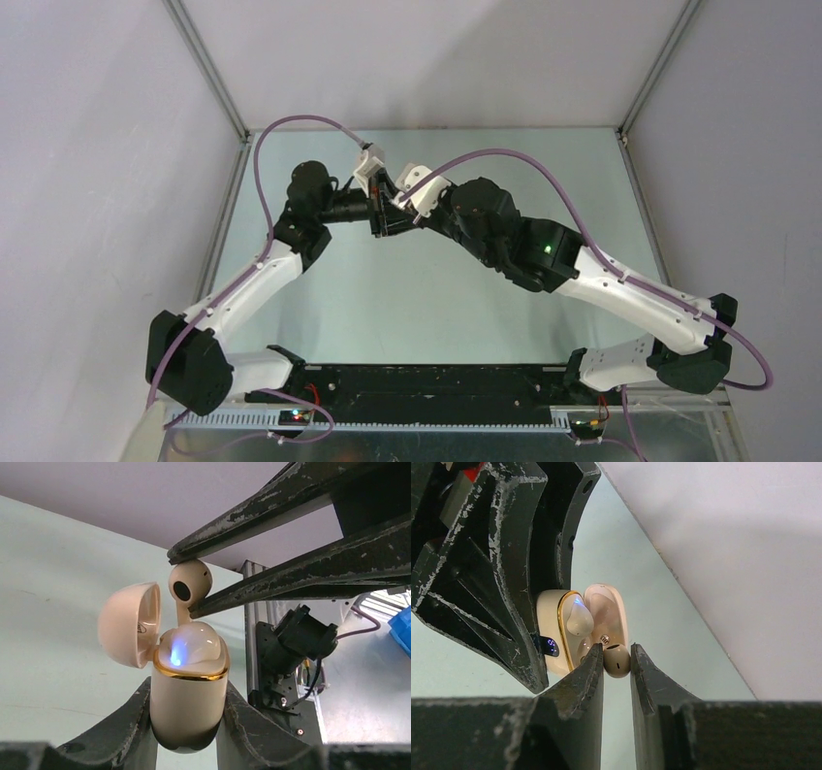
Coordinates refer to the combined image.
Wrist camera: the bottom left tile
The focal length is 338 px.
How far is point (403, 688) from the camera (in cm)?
70.1
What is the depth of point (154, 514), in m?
0.748
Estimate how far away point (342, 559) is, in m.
0.093
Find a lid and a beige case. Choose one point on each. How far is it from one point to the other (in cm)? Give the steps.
Lid: pixel (129, 624), depth ≈ 8.9 cm
Beige case: pixel (187, 715), depth ≈ 9.2 cm
Gap in the image plane ≈ 2.9 cm
Depth gap = 9.2 - 8.9 = 0.3 cm
Straight-line distance = √(gap in the image plane² + depth gap²) = √(2.9² + 0.3²) = 2.9 cm
